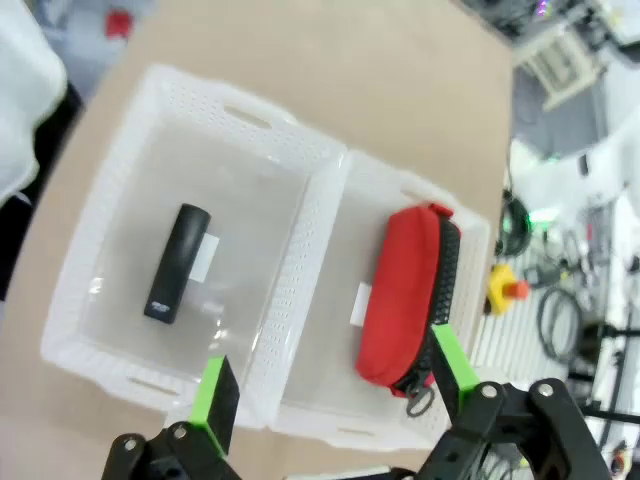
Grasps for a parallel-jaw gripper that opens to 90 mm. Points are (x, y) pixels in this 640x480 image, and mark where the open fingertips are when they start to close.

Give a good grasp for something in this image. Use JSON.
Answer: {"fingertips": [[152, 256], [200, 274]]}

